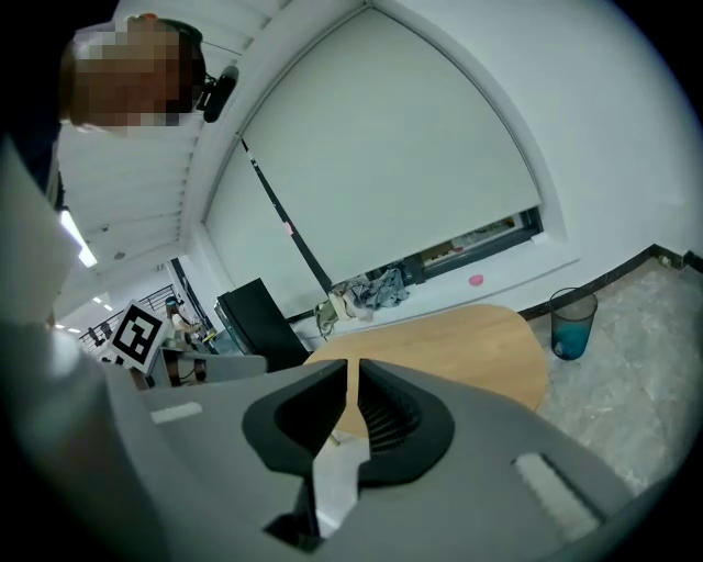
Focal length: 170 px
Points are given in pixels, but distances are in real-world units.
spatial distance the point at (281,221) to the point at (276,133): 80cm
the point at (226,298) to the point at (335,235) straight line: 96cm
camera-to-point at (281,221) distance: 142cm
sensor-to-point at (276,133) distance: 107cm
proximity winner the point at (350,372) vs the point at (387,245): the point at (350,372)
the point at (335,235) range from camera: 129cm
